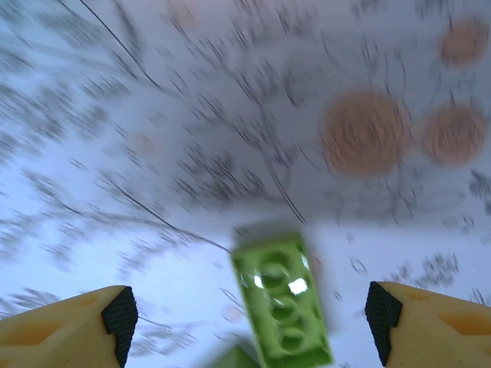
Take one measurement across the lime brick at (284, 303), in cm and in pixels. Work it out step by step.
Real size ≈ 3.2 cm
Edges: (247, 314), (317, 295)
Size in the image = √((317 − 247)² + (314 − 295)²) = 73 px
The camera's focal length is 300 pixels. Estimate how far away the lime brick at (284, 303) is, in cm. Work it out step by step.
Depth = focal length × real size ÷ size in the image = 300 × 3.2 ÷ 73 = 13.2 cm
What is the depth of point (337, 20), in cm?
12.1
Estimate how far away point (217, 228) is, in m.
0.14
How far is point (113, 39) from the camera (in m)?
0.12
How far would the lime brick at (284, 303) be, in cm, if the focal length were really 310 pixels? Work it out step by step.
Depth = focal length × real size ÷ size in the image = 310 × 3.2 ÷ 73 = 13.6 cm
